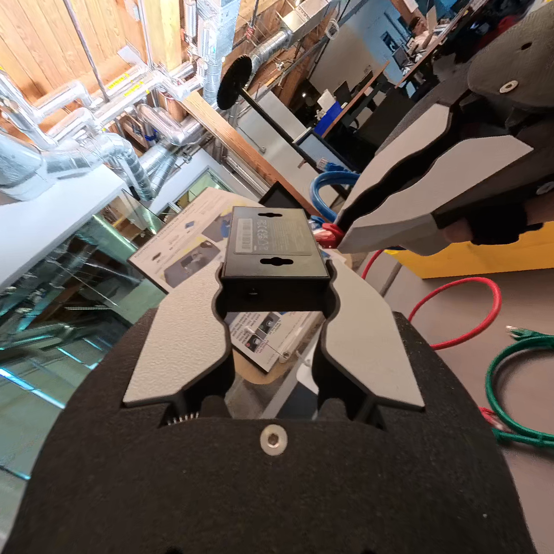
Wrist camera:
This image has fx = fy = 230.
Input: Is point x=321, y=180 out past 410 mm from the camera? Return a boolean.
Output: False
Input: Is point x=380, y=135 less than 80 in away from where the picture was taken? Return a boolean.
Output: True
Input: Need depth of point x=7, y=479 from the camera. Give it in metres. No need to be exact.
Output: I'd say 2.65 m.
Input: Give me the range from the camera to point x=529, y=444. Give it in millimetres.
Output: About 225 mm.
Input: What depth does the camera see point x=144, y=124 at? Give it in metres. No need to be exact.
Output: The camera is 3.05 m from point x=144, y=124.
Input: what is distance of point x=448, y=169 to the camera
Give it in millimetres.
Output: Somewhere near 114 mm.
